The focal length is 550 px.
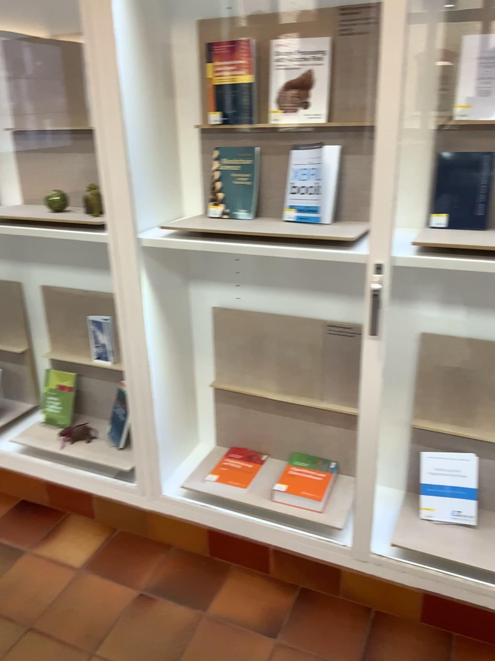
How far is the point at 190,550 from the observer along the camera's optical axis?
201 centimetres

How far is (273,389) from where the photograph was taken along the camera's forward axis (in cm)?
206

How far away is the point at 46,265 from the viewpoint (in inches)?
91.7

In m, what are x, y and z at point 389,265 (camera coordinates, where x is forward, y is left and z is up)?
(1.67, -0.44, 0.17)

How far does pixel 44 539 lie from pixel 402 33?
6.69 ft

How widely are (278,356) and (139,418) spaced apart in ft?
1.80

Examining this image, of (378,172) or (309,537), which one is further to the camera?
(309,537)

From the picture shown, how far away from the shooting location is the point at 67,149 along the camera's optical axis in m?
2.03

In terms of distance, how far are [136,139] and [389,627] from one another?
1707 mm

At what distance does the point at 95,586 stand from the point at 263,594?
1.88 feet

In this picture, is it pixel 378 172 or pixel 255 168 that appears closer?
pixel 378 172

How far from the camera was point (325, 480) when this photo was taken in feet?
6.18

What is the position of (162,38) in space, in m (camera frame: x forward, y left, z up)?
(1.77, 0.27, 0.92)

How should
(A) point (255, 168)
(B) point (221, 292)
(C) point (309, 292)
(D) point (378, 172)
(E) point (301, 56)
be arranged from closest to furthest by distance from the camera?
(D) point (378, 172) < (E) point (301, 56) < (A) point (255, 168) < (C) point (309, 292) < (B) point (221, 292)

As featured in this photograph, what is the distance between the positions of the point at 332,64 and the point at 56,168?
1077mm

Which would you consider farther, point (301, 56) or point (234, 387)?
point (234, 387)

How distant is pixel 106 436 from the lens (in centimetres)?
228

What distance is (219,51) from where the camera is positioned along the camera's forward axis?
171 cm

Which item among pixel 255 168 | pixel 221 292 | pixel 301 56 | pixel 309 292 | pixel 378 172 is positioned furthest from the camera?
pixel 221 292

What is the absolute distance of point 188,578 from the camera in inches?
74.3

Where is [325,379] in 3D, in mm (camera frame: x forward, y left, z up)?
(1962, -281, -201)

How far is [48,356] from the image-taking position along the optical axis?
2.45 metres

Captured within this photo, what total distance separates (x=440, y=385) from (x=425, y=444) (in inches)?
9.3
